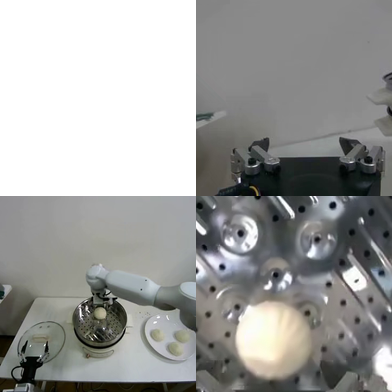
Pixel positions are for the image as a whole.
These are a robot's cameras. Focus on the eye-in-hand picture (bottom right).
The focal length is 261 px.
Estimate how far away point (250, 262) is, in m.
0.254
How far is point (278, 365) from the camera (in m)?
0.236
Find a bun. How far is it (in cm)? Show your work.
Position in the image: (273, 339)
Edges: (273, 301), (273, 379)
Apparent size = 379 - 301 = 78 px
Physical size ≈ 7.5 cm
Distance = focal length * physical size / apparent size = 261 * 7.5 / 78 = 25.1 cm
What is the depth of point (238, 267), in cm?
25.6
